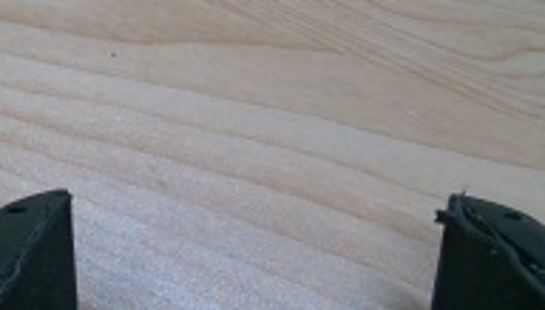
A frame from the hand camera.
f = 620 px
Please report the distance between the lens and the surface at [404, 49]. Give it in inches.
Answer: 6.0 in.
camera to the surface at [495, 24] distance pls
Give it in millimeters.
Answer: 163 mm.
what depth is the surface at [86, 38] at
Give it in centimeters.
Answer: 14.6 cm.
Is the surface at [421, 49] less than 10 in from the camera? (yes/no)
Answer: Yes.
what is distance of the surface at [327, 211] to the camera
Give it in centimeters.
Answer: 12.0 cm.
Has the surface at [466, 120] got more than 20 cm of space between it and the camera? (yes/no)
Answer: No.
